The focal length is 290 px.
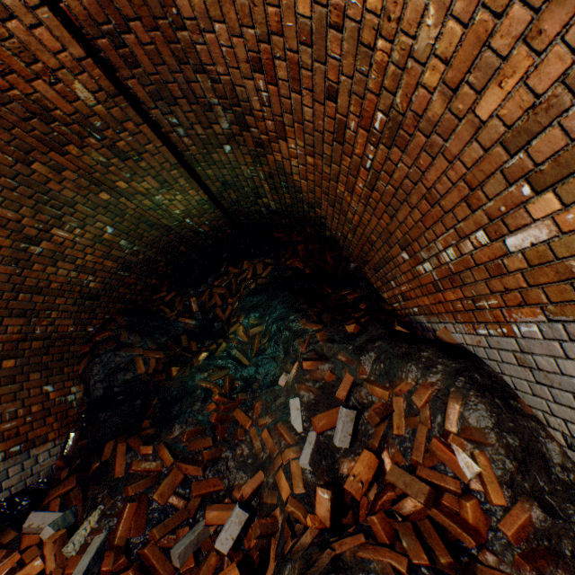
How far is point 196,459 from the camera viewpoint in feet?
8.90

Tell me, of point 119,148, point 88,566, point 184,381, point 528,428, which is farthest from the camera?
point 184,381

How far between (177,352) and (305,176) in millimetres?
3339

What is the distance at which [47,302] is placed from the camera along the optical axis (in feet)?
11.6

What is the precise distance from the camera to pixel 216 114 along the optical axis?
2547 millimetres

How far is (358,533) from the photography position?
1.81m

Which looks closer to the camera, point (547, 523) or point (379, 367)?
point (547, 523)

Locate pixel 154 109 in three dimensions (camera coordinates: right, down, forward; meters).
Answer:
(-1.15, -1.54, 2.49)

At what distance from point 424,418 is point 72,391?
435 cm

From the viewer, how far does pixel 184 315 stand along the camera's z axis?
5176 millimetres

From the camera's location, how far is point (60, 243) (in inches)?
132

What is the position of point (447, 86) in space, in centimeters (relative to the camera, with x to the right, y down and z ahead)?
(70, -88, 126)

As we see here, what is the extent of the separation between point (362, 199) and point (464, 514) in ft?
8.25

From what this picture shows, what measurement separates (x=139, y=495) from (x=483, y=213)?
3286mm

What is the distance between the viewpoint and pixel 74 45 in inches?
70.2

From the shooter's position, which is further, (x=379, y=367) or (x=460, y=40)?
(x=379, y=367)

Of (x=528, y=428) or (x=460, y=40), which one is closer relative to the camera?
(x=460, y=40)

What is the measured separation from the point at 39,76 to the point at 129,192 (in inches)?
57.3

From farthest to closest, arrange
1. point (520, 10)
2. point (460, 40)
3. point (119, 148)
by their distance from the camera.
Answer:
point (119, 148)
point (460, 40)
point (520, 10)

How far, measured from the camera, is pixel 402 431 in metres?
2.27

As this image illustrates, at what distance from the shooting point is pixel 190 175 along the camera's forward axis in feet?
11.0

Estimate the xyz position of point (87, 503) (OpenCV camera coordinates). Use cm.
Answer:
(-169, 183, 243)

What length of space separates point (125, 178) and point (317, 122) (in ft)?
6.98
